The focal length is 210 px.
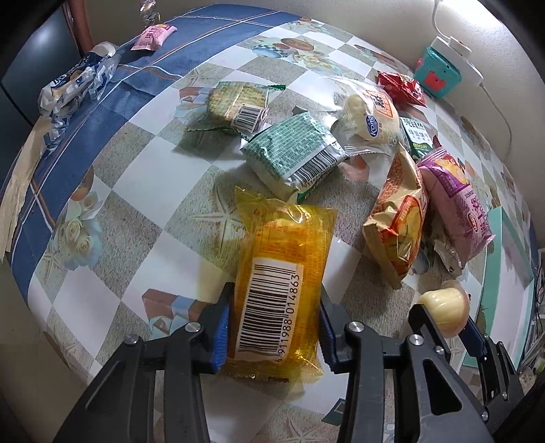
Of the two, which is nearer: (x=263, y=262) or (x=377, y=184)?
(x=263, y=262)

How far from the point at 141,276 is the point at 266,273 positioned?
9.2cm

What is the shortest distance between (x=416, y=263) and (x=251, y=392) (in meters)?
0.17

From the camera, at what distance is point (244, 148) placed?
0.13 meters

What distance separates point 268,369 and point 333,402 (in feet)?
0.26

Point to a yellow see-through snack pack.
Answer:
(282, 245)

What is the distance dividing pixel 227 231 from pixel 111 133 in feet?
0.54

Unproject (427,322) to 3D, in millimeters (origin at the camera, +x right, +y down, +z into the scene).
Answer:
(107, 60, 105)

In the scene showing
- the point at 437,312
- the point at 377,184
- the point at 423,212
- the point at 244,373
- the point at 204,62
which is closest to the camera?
the point at 244,373

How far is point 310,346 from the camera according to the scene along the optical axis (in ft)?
0.30

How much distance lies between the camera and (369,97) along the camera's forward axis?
139mm

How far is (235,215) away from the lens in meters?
0.14

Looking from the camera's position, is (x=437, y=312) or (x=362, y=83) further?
(x=362, y=83)

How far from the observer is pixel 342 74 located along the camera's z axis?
204mm

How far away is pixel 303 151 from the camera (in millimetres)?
130

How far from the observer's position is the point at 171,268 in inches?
4.97

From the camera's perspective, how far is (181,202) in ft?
0.45

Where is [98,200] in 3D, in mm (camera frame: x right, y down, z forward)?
(-145, -29, 129)
